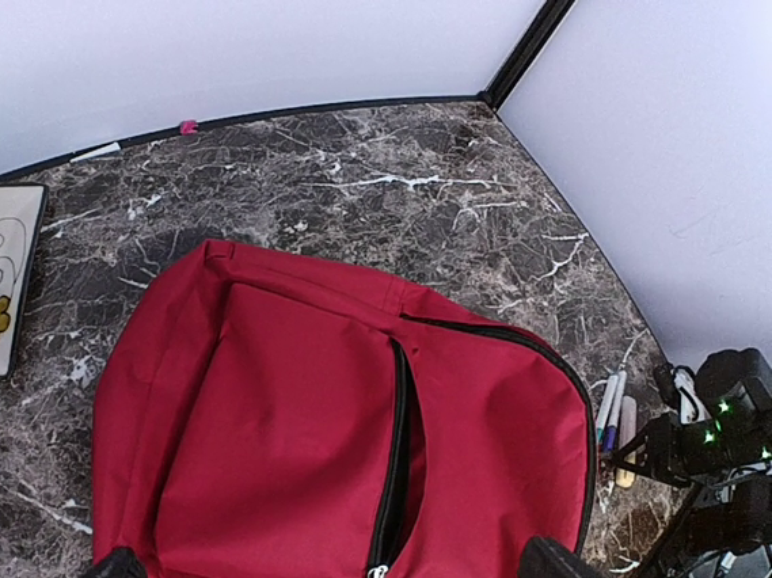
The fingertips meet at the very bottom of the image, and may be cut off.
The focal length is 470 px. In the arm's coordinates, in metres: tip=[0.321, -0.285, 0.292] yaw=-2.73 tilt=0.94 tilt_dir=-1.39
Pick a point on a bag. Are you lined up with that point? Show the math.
Bag: pixel (335, 453)
Where the gripper would land if lowered straight down: (239, 558)
Offset right in the picture ≈ 0.066 m
Offset up in the picture ≈ 0.076 m
Picture right, in the arm's axes = (cos(yaw), sin(yaw)) = (cos(-2.73), sin(-2.73)) = (-0.916, -0.400)
Picture up, in the arm's axes = (-sin(yaw), cos(yaw)) = (0.400, -0.916)
Move = offset right × picture right + offset up × picture up = 0.066 × (-0.916, -0.400) + 0.076 × (0.400, -0.916) = (-0.030, -0.096) m
New position = tip + move = (0.321, -0.285) + (-0.030, -0.096) = (0.291, -0.381) m
Distance to move = √((-0.030)² + (-0.096)²) = 0.101 m
Lined up (within 0.02 m)? 0.101 ≥ 0.02, so no
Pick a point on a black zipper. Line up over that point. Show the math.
Black zipper: pixel (384, 550)
Where the gripper would land if lowered straight down: (239, 558)
Offset right in the picture ≈ 0.100 m
Offset up in the picture ≈ 0.005 m
Picture right, in the arm's axes = (cos(yaw), sin(yaw)) = (cos(-2.73), sin(-2.73)) = (-0.916, -0.400)
Picture up, in the arm's axes = (-sin(yaw), cos(yaw)) = (0.400, -0.916)
Move = offset right × picture right + offset up × picture up = 0.100 × (-0.916, -0.400) + 0.005 × (0.400, -0.916) = (-0.090, -0.045) m
New position = tip + move = (0.321, -0.285) + (-0.090, -0.045) = (0.231, -0.330) m
Distance to move = √((-0.090)² + (-0.045)²) = 0.101 m
Lined up before moving (within 0.02 m)? 0.101 ≥ 0.02, so no
